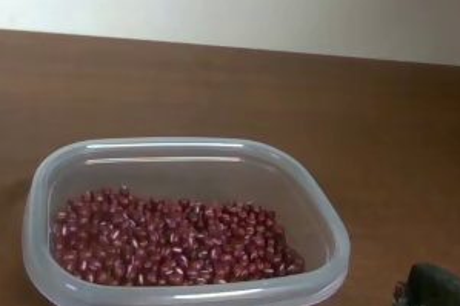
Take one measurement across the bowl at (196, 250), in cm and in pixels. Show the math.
Real size: about 15.7 cm
Edges: (23, 250), (350, 250)
Size in pixels = 350 - 23 = 327 px
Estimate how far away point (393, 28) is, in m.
0.661
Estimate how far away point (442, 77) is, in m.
0.654
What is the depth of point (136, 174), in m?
0.305
